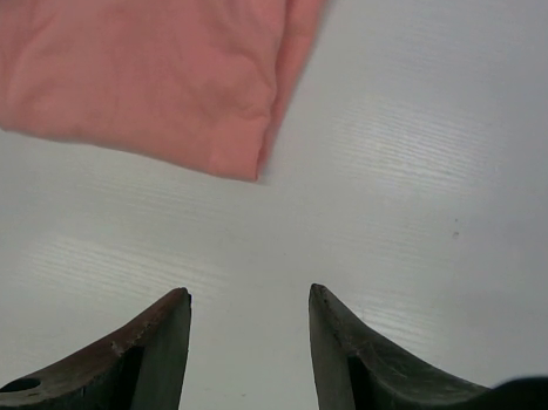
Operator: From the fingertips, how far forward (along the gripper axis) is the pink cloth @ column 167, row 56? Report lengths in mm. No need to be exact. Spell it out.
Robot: two hundred eight millimetres
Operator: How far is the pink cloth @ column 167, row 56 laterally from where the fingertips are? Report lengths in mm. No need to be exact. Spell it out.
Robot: left: fifty-nine millimetres
